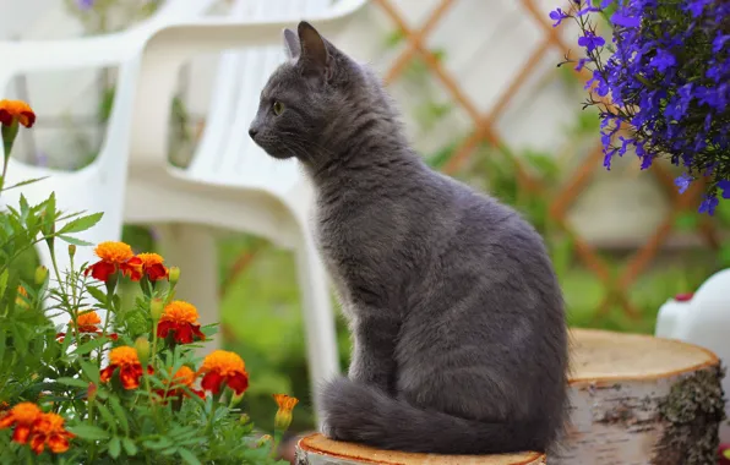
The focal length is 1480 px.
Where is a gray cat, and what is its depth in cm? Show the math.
Location: (419, 275)
Opposite edges: (287, 29), (511, 448)
Apparent span = √((511 - 287)² + (448 - 29)²) = 475 px
Actual span ≈ 36.6 cm
Distance = focal length · actual span / apparent span = 1480 · 36.6 / 475 = 114.0 cm
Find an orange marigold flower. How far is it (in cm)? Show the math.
Location: (87, 324)
Opposite edges: (56, 334), (114, 333)
Apparent span = √((114 - 56)² + (334 - 333)²) = 58 px
Actual span ≈ 4.1 cm
Distance = focal length · actual span / apparent span = 1480 · 4.1 / 58 = 104.6 cm
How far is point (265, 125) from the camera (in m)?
1.175
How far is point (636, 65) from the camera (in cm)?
103.4
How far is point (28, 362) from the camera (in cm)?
99.5
